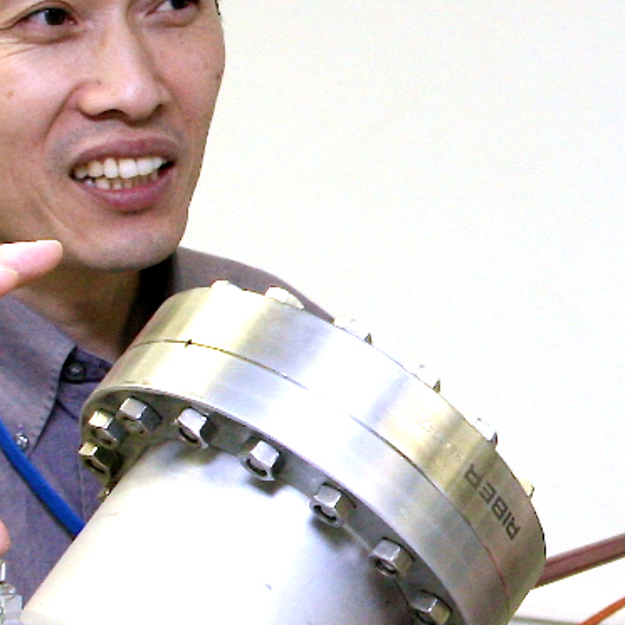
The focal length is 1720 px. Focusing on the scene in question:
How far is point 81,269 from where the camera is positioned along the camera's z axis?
1.44 metres

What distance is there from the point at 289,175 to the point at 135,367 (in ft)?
6.97

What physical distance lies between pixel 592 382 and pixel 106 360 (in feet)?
4.23

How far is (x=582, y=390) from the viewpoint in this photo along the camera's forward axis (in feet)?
8.51

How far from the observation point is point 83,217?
4.63 feet

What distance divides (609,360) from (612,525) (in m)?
0.25

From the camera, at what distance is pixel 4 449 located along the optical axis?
4.30ft

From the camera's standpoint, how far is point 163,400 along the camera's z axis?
0.61 m

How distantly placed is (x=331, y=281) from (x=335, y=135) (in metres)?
0.23

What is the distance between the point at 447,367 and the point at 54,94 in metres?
1.38

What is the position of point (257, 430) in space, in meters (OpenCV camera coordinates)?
(-0.02, 0.04, 0.58)

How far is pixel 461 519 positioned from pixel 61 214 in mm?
873

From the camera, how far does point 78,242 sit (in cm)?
140

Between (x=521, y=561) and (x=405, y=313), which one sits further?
(x=405, y=313)

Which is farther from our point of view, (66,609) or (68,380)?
(68,380)

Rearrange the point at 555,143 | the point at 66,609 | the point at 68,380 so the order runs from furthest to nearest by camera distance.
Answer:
1. the point at 555,143
2. the point at 68,380
3. the point at 66,609

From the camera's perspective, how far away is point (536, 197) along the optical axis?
259cm

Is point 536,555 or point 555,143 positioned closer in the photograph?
point 536,555

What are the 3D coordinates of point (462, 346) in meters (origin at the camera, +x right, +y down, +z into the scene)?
(0.23, 0.05, 2.66)

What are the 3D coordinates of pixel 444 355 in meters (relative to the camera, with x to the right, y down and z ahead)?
(0.21, 0.07, 2.67)

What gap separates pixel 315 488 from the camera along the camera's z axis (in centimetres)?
58

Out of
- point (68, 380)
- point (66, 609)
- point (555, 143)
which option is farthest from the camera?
point (555, 143)

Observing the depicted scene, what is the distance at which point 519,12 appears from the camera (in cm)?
258
